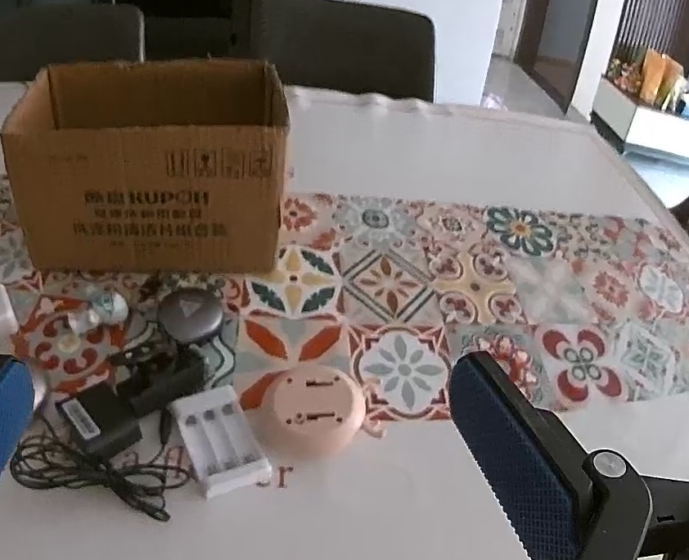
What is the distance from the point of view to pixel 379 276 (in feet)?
1.614

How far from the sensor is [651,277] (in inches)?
22.00

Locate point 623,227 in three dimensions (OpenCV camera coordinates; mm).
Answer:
(398, -59, 632)

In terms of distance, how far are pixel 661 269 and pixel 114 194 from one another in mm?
645

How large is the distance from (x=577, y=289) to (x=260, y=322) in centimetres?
34.7

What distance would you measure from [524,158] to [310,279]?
440 mm

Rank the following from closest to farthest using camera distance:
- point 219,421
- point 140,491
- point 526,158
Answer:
point 140,491, point 219,421, point 526,158

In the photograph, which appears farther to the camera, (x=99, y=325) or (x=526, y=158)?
(x=526, y=158)

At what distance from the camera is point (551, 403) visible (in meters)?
0.409

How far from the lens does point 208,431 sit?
1.111 feet

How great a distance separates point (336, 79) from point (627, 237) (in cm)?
61.4

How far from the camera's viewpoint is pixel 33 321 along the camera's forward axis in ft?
1.231

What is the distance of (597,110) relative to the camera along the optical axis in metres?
2.517

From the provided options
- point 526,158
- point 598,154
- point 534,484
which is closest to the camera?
point 534,484

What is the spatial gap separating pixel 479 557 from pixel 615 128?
2.677 metres

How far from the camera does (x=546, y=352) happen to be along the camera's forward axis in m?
0.450

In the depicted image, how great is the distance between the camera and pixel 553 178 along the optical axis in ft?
2.285

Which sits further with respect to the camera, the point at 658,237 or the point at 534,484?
the point at 658,237

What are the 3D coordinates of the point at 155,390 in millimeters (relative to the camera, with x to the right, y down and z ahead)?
(-130, 81, 332)

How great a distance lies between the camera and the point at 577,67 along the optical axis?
272.4 centimetres

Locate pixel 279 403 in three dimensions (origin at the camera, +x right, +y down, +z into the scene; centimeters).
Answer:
(-4.2, 8.4, 33.6)

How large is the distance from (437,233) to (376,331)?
16.6cm

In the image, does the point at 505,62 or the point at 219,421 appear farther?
the point at 505,62
